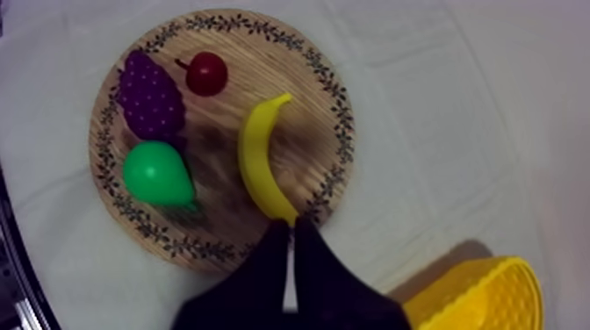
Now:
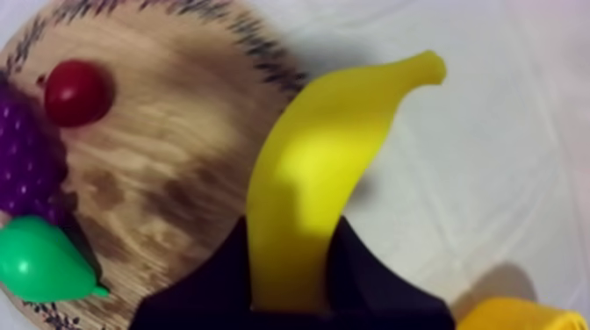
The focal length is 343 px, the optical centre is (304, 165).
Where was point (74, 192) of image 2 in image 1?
[186, 138]
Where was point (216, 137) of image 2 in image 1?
[290, 117]
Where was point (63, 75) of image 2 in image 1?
[203, 60]
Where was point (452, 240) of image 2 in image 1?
[432, 210]
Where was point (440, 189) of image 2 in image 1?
[424, 173]
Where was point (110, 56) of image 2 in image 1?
[226, 58]
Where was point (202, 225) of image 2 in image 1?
[274, 170]
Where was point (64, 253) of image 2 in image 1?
[182, 168]
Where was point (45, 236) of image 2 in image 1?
[173, 153]
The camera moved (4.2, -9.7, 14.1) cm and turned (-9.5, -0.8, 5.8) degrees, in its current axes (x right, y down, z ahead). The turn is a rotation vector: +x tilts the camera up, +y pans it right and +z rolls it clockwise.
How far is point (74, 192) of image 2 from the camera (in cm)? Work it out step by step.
Match in image 1: (186, 138)
Lens distortion: too large to triangulate
Estimated depth ≈ 21.4 cm
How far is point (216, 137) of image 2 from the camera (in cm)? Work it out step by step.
Match in image 1: (290, 117)
Lens distortion: small
With the camera's turn undone = (290, 117) rotated by (9.5, 0.8, -5.8) degrees = (286, 59)
Parallax in y = 59 - 137 = -78 px
Pixels from centre = 59 - 165 = -106 px
Depth = (focal length · move down - pixels from centre · move ahead) / parallax = (343 · (-9.7) - (-106) · 14.1) / (-78) = (-3327.1 - (-1494.6)) / (-78) = -1832.5 / (-78) = 23.5 cm
